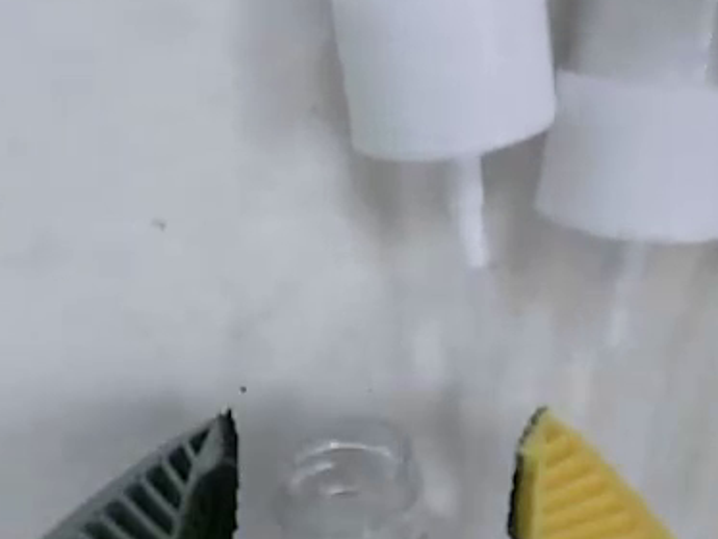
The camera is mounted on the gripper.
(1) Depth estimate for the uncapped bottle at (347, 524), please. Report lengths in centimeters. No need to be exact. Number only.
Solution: 16
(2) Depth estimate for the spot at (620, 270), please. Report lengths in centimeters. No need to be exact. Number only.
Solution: 14
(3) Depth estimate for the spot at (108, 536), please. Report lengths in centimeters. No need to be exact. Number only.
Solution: 10
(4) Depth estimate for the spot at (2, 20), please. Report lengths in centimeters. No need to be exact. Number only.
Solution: 11
